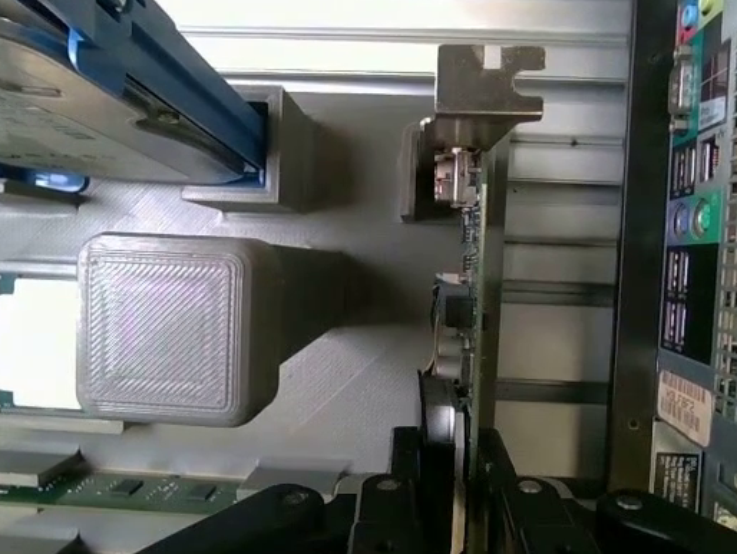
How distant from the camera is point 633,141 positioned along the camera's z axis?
0.199m

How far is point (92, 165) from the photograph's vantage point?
0.661ft

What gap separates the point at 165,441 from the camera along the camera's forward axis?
0.767 ft

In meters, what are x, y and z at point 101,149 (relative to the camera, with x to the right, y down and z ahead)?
(-0.079, -0.037, 0.171)

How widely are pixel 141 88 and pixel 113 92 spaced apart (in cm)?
1.0

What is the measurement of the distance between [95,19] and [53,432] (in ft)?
0.645

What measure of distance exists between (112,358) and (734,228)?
0.528 ft

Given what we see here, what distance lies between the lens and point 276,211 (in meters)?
0.216

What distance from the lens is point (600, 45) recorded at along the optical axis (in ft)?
0.720

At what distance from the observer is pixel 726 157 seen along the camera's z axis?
0.161 metres

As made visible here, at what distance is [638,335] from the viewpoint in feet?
0.662

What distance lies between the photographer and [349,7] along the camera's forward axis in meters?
0.231

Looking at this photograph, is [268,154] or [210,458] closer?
[268,154]

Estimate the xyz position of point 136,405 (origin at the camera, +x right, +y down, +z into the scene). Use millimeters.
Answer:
(-34, 19, 84)

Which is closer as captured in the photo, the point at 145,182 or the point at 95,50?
the point at 95,50

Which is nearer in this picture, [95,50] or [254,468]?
[95,50]

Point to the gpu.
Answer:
(472, 302)

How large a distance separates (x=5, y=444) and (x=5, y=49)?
0.653 feet
